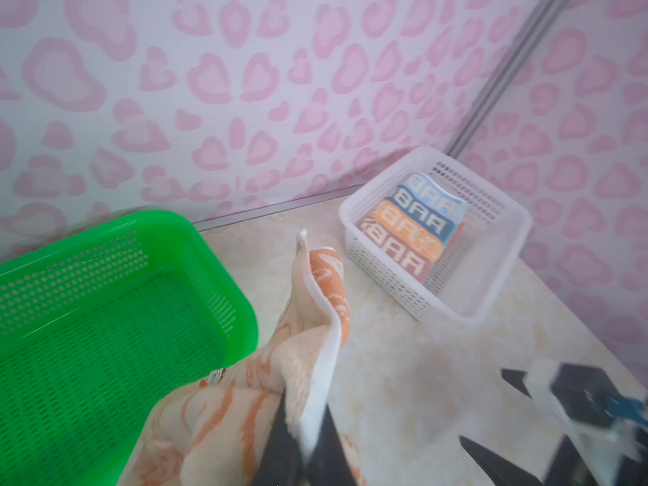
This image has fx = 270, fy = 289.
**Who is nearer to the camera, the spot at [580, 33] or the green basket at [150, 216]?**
the green basket at [150, 216]

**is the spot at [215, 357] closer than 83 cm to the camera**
yep

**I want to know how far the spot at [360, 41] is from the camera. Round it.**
around 43 cm

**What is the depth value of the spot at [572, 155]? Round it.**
around 60 cm

